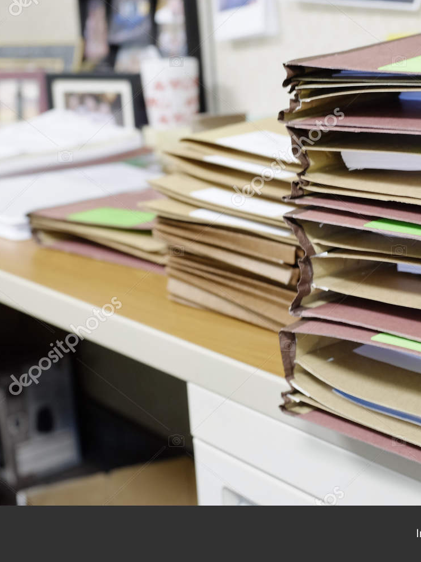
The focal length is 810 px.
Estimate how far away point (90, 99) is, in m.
1.532
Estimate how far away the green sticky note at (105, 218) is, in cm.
91.7
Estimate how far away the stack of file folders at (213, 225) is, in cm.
70.9
